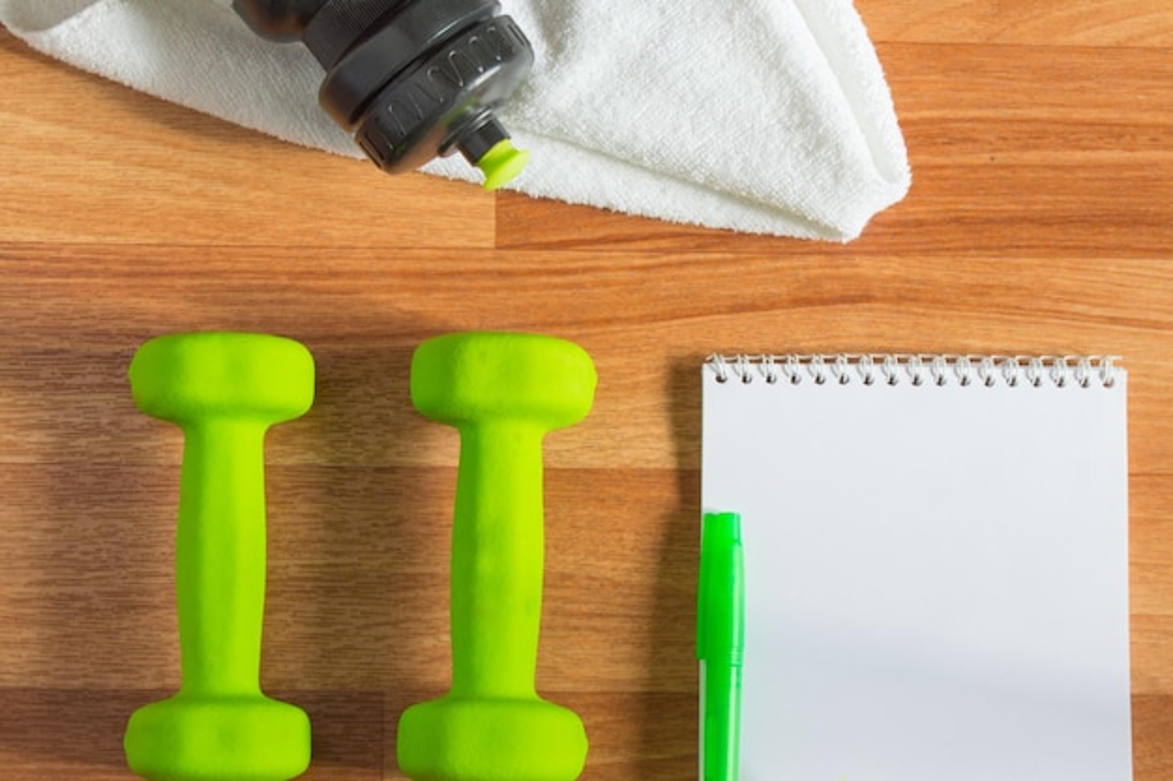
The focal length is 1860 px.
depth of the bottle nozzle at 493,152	640 mm.
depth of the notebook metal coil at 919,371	685 mm.
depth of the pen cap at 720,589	664 mm.
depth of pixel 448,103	622 mm.
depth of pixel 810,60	674 mm.
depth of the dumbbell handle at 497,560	627 mm.
